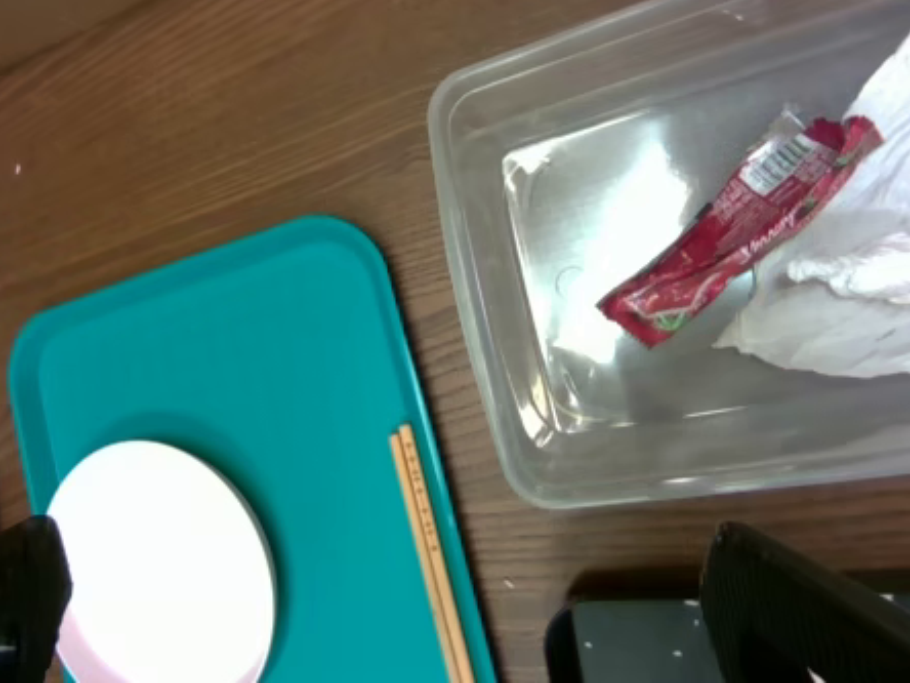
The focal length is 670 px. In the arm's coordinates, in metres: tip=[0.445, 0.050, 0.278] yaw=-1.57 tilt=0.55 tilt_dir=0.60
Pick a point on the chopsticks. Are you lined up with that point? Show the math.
Chopsticks: pixel (425, 540)
Where the gripper would land: (554, 384)
Offset right in the picture ≈ -0.071 m
Offset up in the picture ≈ -0.091 m
Picture right, in the arm's axes = (cos(yaw), sin(yaw)) = (cos(-1.57), sin(-1.57)) = (0.001, -1.000)
Picture up, in the arm's axes = (-sin(yaw), cos(yaw)) = (1.000, 0.001)
Move = offset right * picture right + offset up * picture up = -0.071 * (0.001, -1.000) + (-0.091) * (1.000, 0.001) = (-0.091, 0.071) m
New position = tip + move = (0.445, 0.050) + (-0.091, 0.071) = (0.354, 0.121) m
Distance to move = sqrt((-0.091)^2 + 0.071^2) = 0.115 m
Lined up (within 0.02 m)? 0.115 >= 0.02, so no
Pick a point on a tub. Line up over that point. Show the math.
Tub: pixel (480, 355)
Where the gripper would land: (554, 384)
Offset right in the picture ≈ -0.021 m
Offset up in the picture ≈ 0.020 m
Picture right, in the arm's axes = (cos(yaw), sin(yaw)) = (cos(-1.57), sin(-1.57)) = (0.001, -1.000)
Picture up, in the arm's axes = (-sin(yaw), cos(yaw)) = (1.000, 0.001)
Move = offset right * picture right + offset up * picture up = -0.021 * (0.001, -1.000) + 0.020 * (1.000, 0.001) = (0.020, 0.021) m
New position = tip + move = (0.445, 0.050) + (0.020, 0.021) = (0.465, 0.071) m
Distance to move = sqrt(0.020^2 + 0.021^2) = 0.029 m
Lined up before the move (within 0.02 m)? 0.029 >= 0.02, so no
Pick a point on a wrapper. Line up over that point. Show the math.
Wrapper: pixel (724, 232)
Where the gripper would land: (554, 384)
Offset right in the picture ≈ 0.081 m
Offset up in the picture ≈ 0.077 m
Picture right, in the arm's axes = (cos(yaw), sin(yaw)) = (cos(-1.57), sin(-1.57)) = (0.001, -1.000)
Picture up, in the arm's axes = (-sin(yaw), cos(yaw)) = (1.000, 0.001)
Move = offset right * picture right + offset up * picture up = 0.081 * (0.001, -1.000) + 0.077 * (1.000, 0.001) = (0.077, -0.081) m
New position = tip + move = (0.445, 0.050) + (0.077, -0.081) = (0.522, -0.031) m
Distance to move = sqrt(0.077^2 + (-0.081)^2) = 0.112 m
Lined up before the move (within 0.02 m)? 0.112 >= 0.02, so no
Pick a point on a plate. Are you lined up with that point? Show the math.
Plate: pixel (160, 558)
Where the gripper would land: (554, 384)
Offset right in the picture ≈ -0.258 m
Offset up in the picture ≈ -0.128 m
Picture right, in the arm's axes = (cos(yaw), sin(yaw)) = (cos(-1.57), sin(-1.57)) = (0.001, -1.000)
Picture up, in the arm's axes = (-sin(yaw), cos(yaw)) = (1.000, 0.001)
Move = offset right * picture right + offset up * picture up = -0.258 * (0.001, -1.000) + (-0.128) * (1.000, 0.001) = (-0.128, 0.258) m
New position = tip + move = (0.445, 0.050) + (-0.128, 0.258) = (0.317, 0.308) m
Distance to move = sqrt((-0.128)^2 + 0.258^2) = 0.288 m
Lined up (within 0.02 m)? 0.288 >= 0.02, so no
